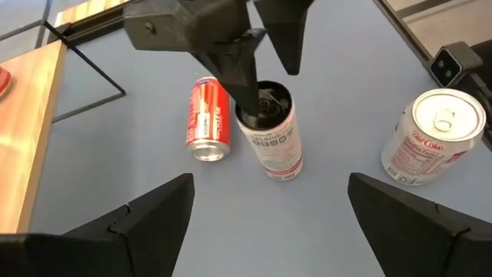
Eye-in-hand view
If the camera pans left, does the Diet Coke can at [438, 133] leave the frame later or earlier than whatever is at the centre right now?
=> earlier
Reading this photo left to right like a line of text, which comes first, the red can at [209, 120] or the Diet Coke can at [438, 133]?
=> the red can
